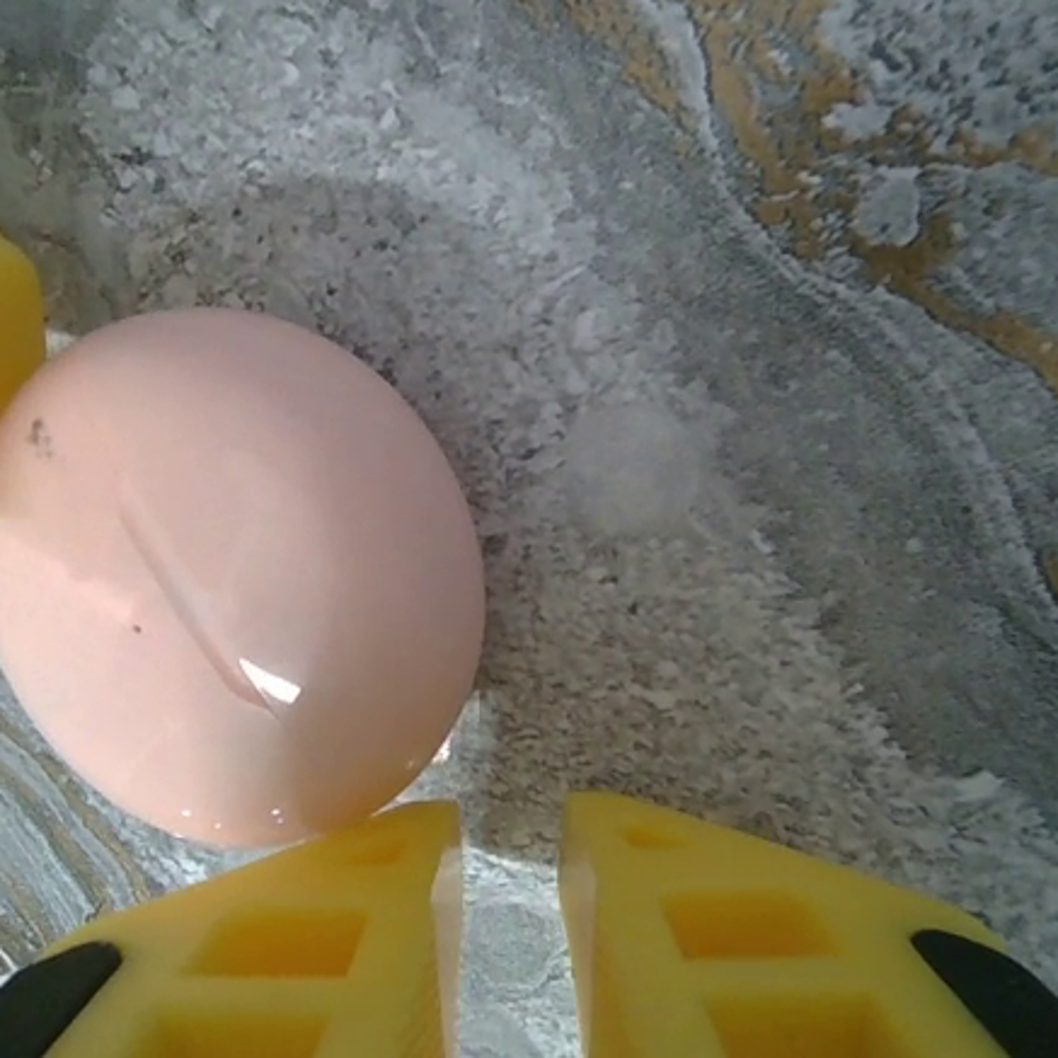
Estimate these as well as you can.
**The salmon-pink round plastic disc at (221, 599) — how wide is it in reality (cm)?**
To fit around the salmon-pink round plastic disc at (221, 599), the fingers should spread 4.5cm.

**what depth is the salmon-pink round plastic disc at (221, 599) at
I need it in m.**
The depth of the salmon-pink round plastic disc at (221, 599) is 0.073m.

